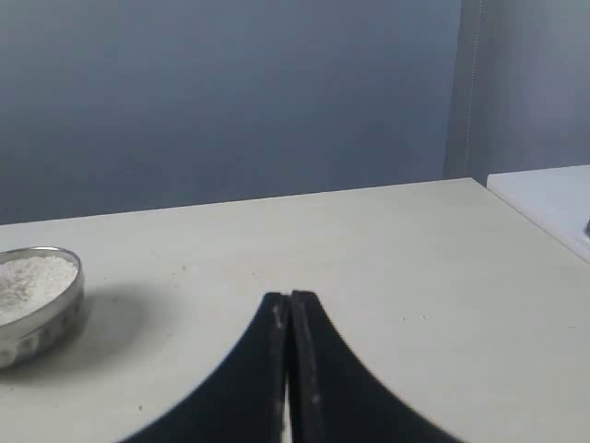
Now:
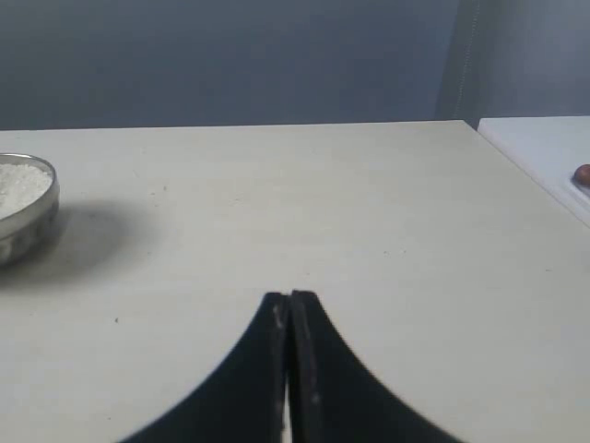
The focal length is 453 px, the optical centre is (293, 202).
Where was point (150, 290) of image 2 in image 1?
[173, 373]
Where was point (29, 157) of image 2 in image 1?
[56, 249]
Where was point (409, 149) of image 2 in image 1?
[419, 211]
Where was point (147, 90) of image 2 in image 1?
[165, 173]
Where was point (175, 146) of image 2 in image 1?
[192, 225]
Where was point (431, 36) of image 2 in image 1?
[430, 101]
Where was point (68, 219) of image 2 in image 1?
[92, 305]
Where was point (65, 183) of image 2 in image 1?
[90, 270]
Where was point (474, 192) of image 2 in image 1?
[488, 250]
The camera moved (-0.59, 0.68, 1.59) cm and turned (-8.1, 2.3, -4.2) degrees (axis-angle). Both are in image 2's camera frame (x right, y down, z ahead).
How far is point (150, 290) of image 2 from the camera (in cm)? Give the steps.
In image 1: (173, 373)
Lens distortion: small
Without the rotation = (173, 373) rotated by (8.1, -2.3, 4.2) degrees = (149, 295)
Disparity in y = 295 - 290 = 5 px, too small to triangulate
Estimated depth ~ 38.3 cm
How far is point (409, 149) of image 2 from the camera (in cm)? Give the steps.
In image 1: (419, 211)
Lens distortion: small
Without the rotation = (419, 211) rotated by (8.1, -2.3, 4.2) degrees = (402, 156)
Disparity in x = 402 - 409 = -7 px, too small to triangulate
Estimated depth ~ 62.7 cm
